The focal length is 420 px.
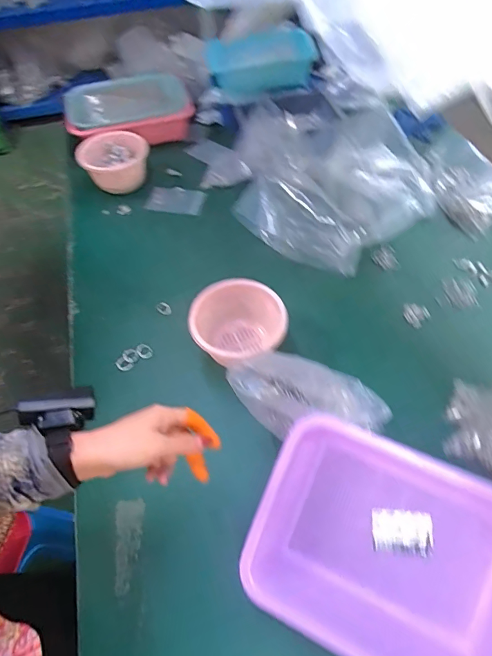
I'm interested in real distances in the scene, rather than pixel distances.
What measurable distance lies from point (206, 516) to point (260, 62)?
1.000 meters

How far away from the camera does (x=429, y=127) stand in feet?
3.507

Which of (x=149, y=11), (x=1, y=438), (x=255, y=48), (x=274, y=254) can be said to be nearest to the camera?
(x=1, y=438)

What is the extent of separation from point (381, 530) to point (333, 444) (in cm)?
11.8

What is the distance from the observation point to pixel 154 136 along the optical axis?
3.513ft

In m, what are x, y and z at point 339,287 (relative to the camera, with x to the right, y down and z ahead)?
(0.183, -0.079, 0.819)

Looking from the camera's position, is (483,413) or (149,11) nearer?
(483,413)

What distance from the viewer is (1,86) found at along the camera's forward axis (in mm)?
2192

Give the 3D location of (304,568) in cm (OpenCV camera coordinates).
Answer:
(7.3, 29.7, 51.7)

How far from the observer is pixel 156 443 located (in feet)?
1.371

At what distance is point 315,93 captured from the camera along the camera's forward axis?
1077mm

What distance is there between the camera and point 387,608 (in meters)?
0.494

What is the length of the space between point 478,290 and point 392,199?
0.827 feet

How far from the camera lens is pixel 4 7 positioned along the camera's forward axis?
1948 millimetres

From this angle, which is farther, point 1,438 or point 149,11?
point 149,11

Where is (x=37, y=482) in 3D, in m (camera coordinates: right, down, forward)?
(-0.190, 0.141, 0.381)

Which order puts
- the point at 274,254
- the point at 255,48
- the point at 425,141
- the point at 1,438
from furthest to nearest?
1. the point at 425,141
2. the point at 255,48
3. the point at 274,254
4. the point at 1,438

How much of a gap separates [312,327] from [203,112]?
67.2 centimetres

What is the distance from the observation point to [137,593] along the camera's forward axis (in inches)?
20.82

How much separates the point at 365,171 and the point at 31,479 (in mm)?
820

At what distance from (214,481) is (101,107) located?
3.070 feet

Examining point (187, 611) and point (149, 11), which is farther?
point (149, 11)

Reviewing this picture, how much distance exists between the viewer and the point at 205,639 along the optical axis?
21.66 inches
